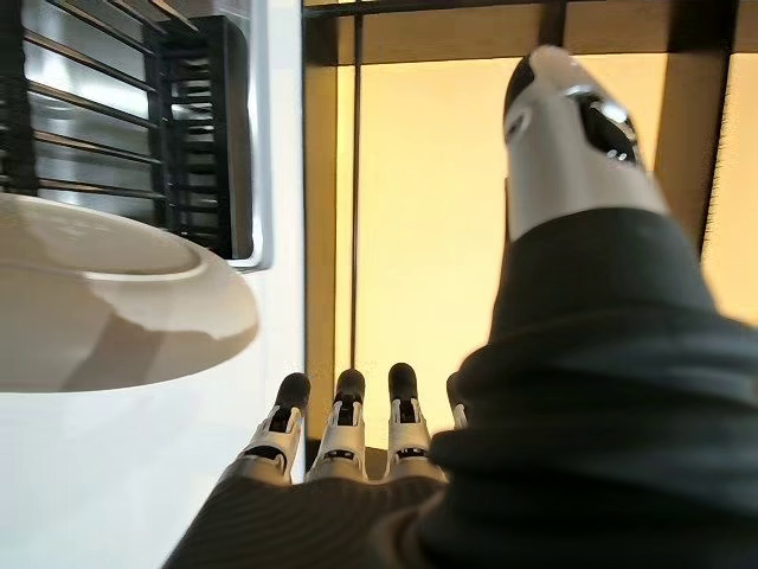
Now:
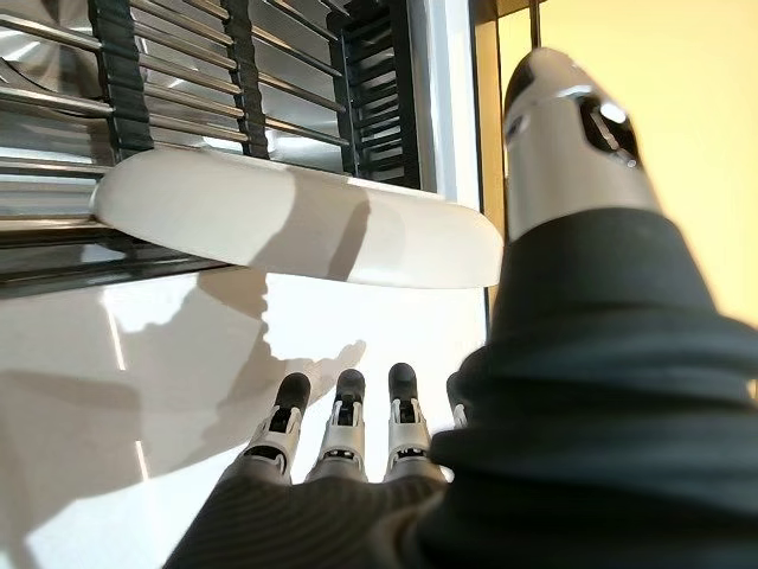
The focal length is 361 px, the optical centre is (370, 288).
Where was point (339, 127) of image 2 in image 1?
[150, 143]
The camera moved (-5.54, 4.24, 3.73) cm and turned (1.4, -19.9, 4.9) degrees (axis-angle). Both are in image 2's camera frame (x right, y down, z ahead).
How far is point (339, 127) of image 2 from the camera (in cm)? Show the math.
Match in image 1: (150, 143)
Lens distortion: small
With the camera's turn undone = (150, 143) rotated by (-1.4, 19.9, -4.9) degrees = (289, 183)
Parallax in y = 183 - 127 = 56 px
Pixels from centre = 183 - 288 = -105 px
Depth = (focal length * move down - pixels from centre * move ahead) / parallax = (361 * 4.24 - (-105) * 3.73) / 56 = (1530.64 - (-391.65)) / 56 = 1922.29 / 56 = 34.3 cm
